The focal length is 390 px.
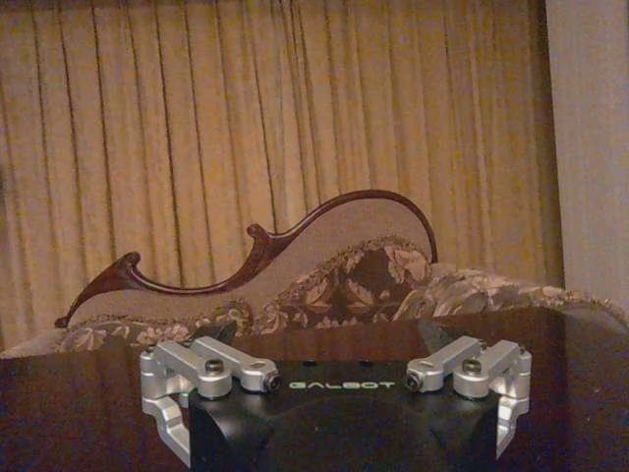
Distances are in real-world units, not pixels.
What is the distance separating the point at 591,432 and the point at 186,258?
85.11 inches

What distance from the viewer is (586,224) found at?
176.4 cm

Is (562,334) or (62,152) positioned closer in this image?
(562,334)

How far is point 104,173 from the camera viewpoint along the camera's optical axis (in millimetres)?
2162

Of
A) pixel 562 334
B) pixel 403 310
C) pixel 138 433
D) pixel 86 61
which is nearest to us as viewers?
pixel 138 433

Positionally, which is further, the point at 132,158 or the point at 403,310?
the point at 132,158

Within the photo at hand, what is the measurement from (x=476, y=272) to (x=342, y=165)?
1113 millimetres

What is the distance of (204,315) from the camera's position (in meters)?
1.50

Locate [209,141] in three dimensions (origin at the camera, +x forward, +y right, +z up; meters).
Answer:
(2.191, -0.572, 0.560)

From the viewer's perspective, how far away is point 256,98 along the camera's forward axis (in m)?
2.19

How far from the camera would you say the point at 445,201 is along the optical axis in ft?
7.54

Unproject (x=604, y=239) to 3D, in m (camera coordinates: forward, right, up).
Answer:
(1.667, 1.290, -0.001)

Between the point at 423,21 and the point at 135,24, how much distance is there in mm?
1663

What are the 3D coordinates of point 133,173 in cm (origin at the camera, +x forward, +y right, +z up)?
(217.0, -100.3, 37.2)

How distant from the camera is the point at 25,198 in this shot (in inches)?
84.15

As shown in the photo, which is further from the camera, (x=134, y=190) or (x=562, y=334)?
(x=134, y=190)

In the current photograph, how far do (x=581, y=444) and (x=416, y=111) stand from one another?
2257mm

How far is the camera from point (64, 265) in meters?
2.18

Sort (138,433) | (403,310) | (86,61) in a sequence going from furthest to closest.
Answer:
(86,61) > (403,310) > (138,433)

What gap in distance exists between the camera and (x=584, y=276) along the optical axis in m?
1.81

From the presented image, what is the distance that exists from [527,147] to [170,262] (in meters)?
2.23

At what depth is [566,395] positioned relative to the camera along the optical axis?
1.006ft

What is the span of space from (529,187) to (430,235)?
1008 mm
